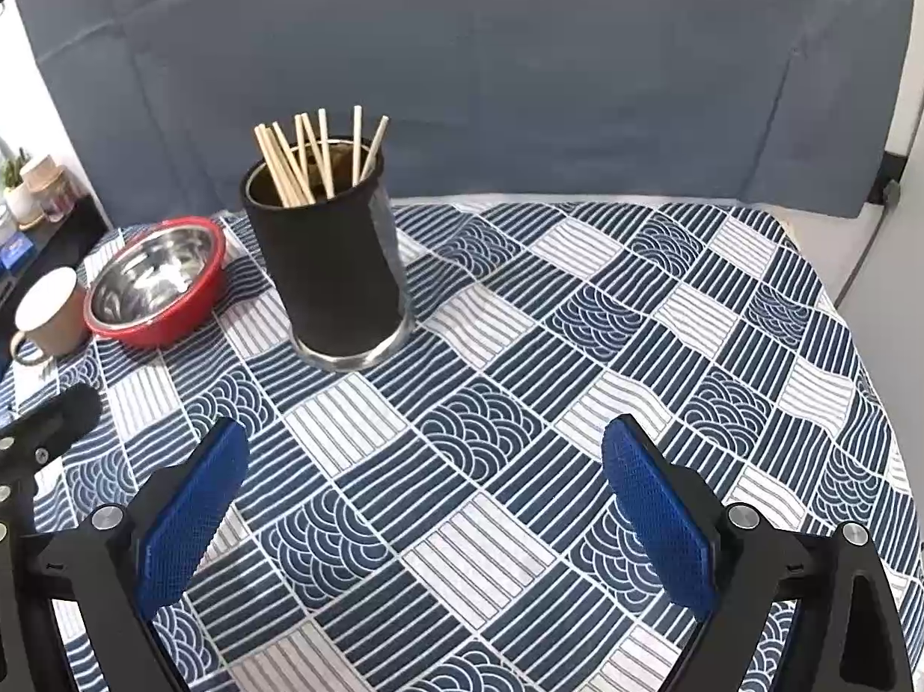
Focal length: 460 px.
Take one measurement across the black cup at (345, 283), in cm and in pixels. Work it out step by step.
Actual span ≈ 17.6 cm
Endpoints: (309, 167), (370, 365)
Span in pixels = √((370 − 309)² + (365 − 167)²) = 207 px
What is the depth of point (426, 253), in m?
0.491
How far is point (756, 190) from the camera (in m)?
0.470
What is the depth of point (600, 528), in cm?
26.9
